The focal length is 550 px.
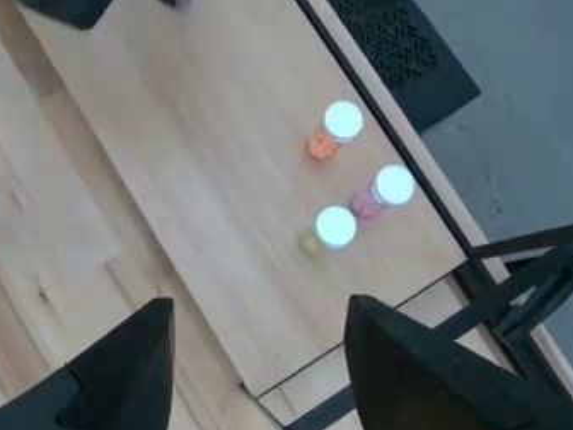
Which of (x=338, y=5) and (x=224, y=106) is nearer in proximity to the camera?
(x=224, y=106)

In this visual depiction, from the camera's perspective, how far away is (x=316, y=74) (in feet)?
1.487

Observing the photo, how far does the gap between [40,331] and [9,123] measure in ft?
0.578

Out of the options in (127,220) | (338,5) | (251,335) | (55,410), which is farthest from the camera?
(338,5)

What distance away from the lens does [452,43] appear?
5.060 feet

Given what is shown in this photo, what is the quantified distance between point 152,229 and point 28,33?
8.53 inches

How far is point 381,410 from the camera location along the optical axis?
9.0 centimetres

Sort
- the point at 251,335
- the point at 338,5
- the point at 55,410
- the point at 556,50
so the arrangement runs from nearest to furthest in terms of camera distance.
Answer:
the point at 55,410 → the point at 251,335 → the point at 338,5 → the point at 556,50

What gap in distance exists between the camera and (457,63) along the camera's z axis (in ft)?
2.811

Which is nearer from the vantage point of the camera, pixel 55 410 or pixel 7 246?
pixel 55 410

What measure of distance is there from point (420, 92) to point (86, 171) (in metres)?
0.545

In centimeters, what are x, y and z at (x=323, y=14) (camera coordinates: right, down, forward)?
(3.1, -18.1, 51.1)

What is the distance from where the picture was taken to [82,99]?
1.339 ft

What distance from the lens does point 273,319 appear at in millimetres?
409

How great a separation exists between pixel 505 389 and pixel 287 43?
1.362 feet

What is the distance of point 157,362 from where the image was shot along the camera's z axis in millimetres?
84

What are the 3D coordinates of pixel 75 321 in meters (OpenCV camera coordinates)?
(-0.168, 0.085, 0.420)

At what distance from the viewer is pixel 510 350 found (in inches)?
18.87

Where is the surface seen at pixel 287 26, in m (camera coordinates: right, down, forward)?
(-0.001, -0.153, 0.456)

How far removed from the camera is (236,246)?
413 mm

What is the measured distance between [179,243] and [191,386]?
11.9 centimetres

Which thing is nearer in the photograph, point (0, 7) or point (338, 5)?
point (0, 7)

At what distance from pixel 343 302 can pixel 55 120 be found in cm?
28.0
